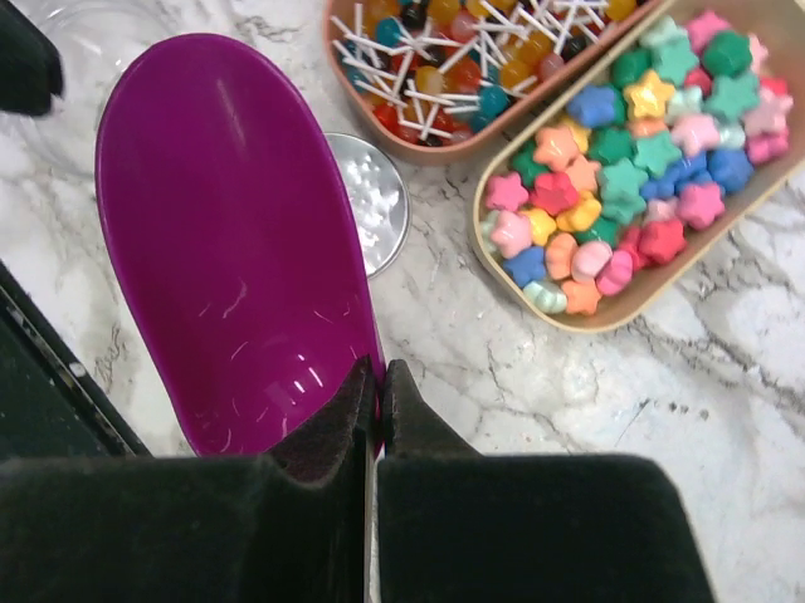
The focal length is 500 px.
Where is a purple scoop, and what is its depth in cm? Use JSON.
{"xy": [224, 210], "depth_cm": 12.4}
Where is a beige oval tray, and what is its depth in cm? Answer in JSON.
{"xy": [775, 19], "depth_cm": 24.0}
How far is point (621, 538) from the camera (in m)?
0.030
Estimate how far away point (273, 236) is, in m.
0.131
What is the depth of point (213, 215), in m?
0.124
